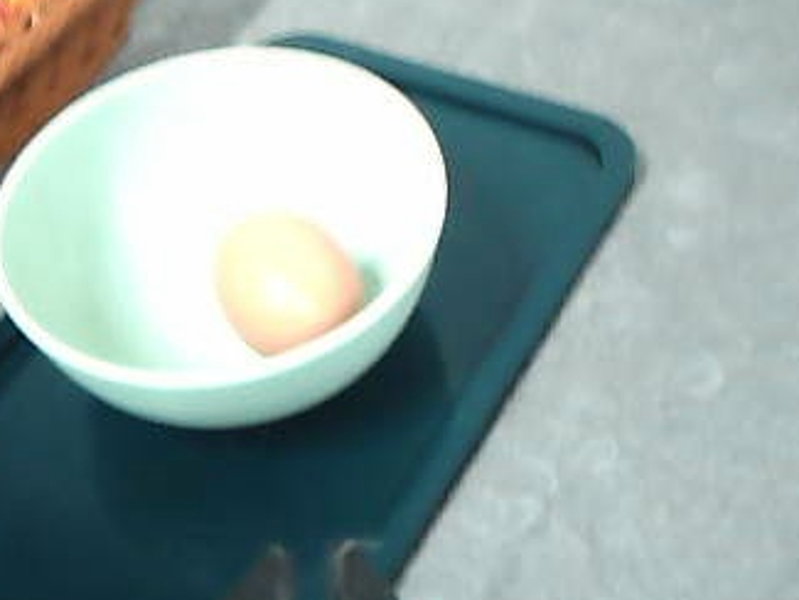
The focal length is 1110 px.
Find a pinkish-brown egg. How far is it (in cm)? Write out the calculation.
Location: (286, 281)
Edge pixels: (224, 307), (340, 248)
Size in pixels = √((340 - 224)² + (307 - 248)²) = 130 px
True size ≈ 4.1 cm
Distance = focal length · true size / size in pixels = 1110 · 4.1 / 130 = 35.0 cm
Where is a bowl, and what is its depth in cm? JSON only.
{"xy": [111, 247], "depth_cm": 35.9}
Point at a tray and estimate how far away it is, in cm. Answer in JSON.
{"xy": [111, 544], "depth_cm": 32.4}
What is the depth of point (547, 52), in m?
0.444
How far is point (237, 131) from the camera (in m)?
0.365
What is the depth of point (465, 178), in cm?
40.1
